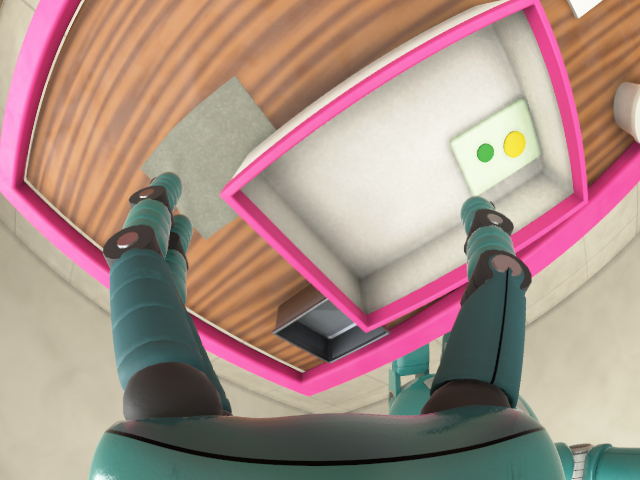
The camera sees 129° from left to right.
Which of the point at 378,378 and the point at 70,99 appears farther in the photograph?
the point at 378,378

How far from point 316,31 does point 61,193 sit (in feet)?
1.356

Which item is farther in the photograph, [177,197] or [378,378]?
[378,378]

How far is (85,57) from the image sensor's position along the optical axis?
200mm

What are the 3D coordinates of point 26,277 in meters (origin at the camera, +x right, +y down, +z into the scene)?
(-1.972, 0.252, 1.172)

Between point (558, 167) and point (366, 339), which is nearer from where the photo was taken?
point (558, 167)

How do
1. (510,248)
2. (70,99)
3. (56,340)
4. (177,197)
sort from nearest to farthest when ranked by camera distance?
(510,248), (177,197), (70,99), (56,340)

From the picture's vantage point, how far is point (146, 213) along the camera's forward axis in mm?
83

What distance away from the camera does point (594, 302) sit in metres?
1.335

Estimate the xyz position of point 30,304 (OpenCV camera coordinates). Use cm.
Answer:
(-186.9, 41.6, 112.3)

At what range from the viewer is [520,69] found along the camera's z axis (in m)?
0.200

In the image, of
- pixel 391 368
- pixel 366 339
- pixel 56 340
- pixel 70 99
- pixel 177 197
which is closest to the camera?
pixel 177 197

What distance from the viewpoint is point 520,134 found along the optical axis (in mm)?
248

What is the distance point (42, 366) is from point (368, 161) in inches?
80.31

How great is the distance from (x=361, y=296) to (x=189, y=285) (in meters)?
0.256

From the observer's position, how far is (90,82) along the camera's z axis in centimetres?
21.9

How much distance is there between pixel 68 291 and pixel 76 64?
6.503 feet

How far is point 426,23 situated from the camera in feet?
0.668

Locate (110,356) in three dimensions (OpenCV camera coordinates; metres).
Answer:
(-1.402, 0.780, 1.435)

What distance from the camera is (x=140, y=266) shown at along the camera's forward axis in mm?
60

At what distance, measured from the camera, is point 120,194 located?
12.11 inches

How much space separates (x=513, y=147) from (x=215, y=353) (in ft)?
1.782

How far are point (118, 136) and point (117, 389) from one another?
186.7 centimetres
